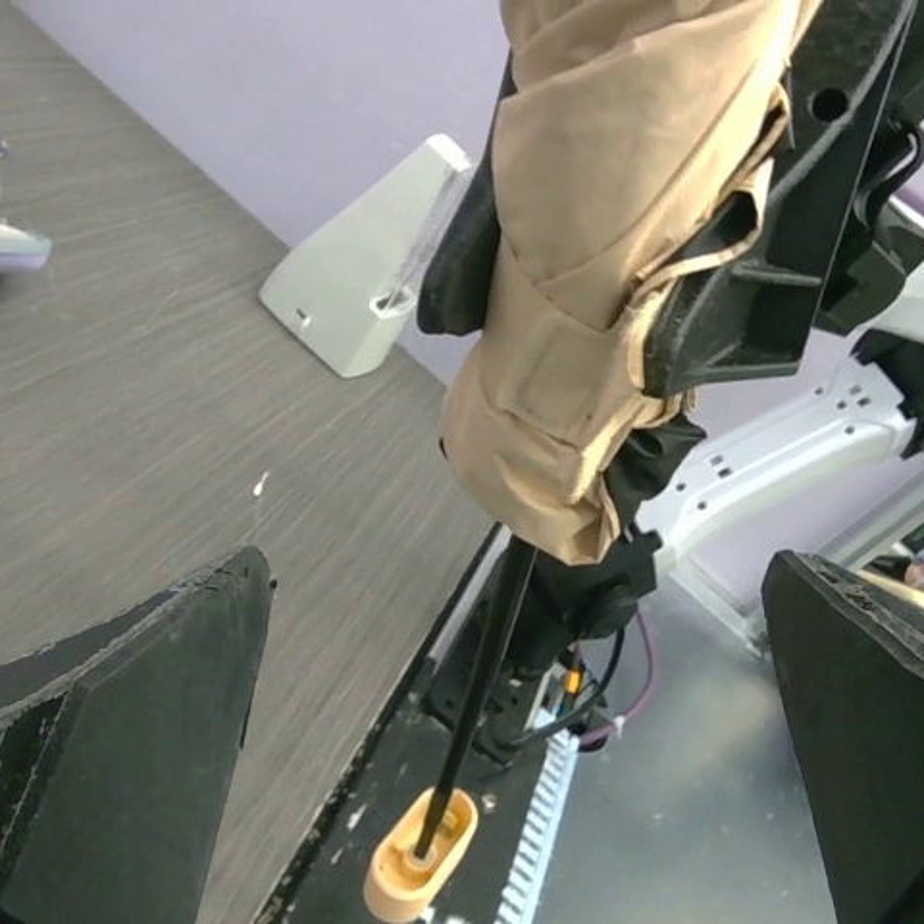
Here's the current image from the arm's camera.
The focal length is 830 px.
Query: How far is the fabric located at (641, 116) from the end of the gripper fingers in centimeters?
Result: ~8.0 centimetres
